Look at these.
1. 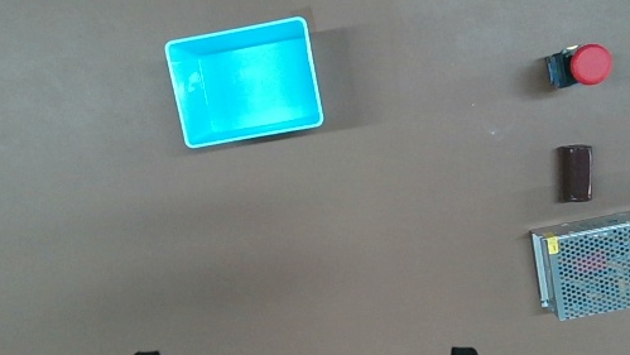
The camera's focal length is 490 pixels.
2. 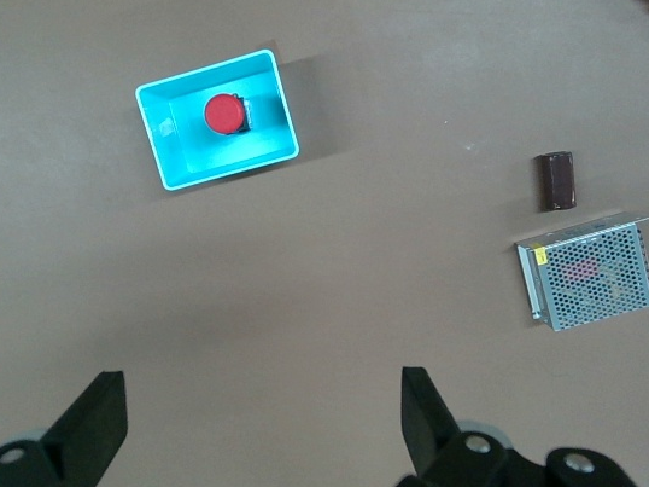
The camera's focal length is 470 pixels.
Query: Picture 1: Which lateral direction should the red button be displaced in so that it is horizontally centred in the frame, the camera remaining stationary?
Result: Left
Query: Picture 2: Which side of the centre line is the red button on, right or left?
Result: Left
